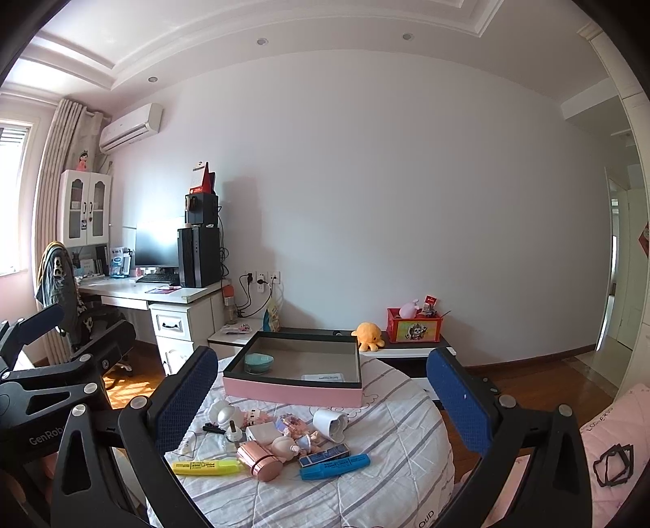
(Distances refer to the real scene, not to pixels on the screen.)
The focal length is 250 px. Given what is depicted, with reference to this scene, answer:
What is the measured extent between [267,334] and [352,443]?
1.354ft

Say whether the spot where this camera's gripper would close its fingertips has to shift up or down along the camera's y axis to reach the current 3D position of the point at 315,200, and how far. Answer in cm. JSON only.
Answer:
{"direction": "up", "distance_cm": 55.2}

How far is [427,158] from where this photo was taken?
4.861ft

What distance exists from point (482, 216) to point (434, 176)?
0.464 metres

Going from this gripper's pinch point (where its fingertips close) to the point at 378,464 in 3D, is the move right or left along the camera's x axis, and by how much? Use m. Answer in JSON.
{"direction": "right", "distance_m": 0.085}

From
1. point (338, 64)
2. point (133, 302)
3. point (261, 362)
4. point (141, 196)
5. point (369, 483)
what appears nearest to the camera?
point (369, 483)

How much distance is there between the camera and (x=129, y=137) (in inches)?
61.31

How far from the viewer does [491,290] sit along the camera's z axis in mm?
1554

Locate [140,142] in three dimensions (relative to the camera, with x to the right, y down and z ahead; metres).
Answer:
(-1.708, -1.288, 1.655)

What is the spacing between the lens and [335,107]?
4.884 ft

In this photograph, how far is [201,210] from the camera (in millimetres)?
1388

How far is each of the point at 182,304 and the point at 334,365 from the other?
987 mm

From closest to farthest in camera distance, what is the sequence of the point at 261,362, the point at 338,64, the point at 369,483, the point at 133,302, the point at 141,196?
the point at 369,483 → the point at 261,362 → the point at 133,302 → the point at 338,64 → the point at 141,196

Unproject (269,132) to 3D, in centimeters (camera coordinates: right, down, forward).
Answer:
(-36.4, -104.7, 155.6)

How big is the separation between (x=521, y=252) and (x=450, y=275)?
2.309ft

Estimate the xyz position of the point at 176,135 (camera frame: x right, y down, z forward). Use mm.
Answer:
(-1225, -1212, 1615)

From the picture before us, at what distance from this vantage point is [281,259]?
166.6 centimetres

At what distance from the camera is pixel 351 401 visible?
440 millimetres

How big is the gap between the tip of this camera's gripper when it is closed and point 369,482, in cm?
28.3

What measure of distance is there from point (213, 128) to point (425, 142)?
1601 millimetres

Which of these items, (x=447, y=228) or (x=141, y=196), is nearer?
(x=447, y=228)

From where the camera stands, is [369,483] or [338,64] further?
[338,64]

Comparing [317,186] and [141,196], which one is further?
[141,196]

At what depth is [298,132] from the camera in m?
1.540

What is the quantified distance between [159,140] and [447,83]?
2481 mm

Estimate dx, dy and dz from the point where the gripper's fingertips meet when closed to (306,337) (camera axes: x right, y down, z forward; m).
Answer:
(-0.039, 0.125, 0.546)

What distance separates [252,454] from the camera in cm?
27.2
